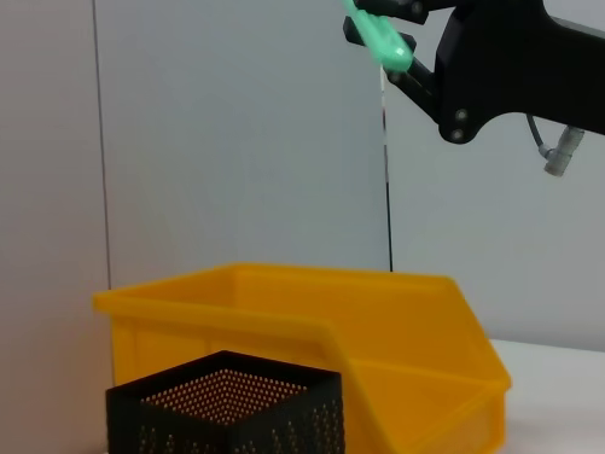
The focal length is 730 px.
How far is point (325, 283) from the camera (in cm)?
51.3
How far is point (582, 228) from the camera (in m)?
0.743
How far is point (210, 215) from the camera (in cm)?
62.7
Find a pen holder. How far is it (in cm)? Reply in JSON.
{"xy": [226, 407], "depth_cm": 34.8}
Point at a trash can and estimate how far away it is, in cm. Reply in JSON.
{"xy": [302, 333], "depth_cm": 36.5}
